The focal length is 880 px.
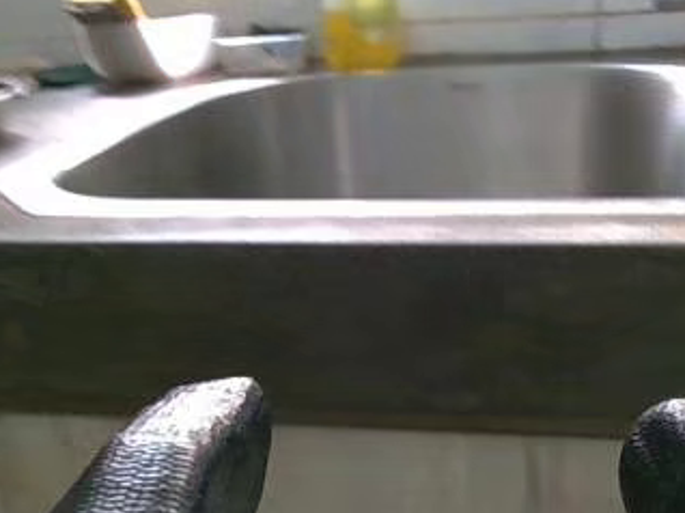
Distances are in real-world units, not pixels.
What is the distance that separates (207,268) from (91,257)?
0.051 meters

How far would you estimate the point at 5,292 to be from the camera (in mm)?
384

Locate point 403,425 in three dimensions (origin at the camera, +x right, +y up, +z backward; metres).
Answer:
(0.025, -0.070, -0.358)

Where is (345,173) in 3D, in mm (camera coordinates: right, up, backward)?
(4, 75, -828)

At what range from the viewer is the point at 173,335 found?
37.0 cm

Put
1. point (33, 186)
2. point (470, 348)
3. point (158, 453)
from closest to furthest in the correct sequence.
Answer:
point (158, 453), point (470, 348), point (33, 186)

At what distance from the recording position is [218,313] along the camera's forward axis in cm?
35.9

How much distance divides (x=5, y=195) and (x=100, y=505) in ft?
1.419

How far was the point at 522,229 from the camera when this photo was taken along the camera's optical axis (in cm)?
33.2

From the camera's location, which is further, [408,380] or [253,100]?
[253,100]

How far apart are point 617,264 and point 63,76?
694mm

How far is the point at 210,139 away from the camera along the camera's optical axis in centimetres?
73.6

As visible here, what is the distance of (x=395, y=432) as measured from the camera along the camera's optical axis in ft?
1.236

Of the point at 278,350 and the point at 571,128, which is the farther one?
the point at 571,128

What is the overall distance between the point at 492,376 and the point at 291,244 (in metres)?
0.093

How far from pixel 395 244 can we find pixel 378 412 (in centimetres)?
7.4

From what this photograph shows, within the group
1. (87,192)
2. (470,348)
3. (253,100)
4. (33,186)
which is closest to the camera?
(470,348)

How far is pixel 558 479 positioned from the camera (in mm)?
369

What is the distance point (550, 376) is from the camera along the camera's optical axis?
0.332 meters

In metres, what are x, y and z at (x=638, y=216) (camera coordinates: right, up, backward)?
(0.115, 0.015, -0.337)

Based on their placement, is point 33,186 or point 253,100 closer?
point 33,186

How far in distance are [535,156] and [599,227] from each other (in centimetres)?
48.3

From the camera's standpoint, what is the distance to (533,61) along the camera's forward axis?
32.09 inches
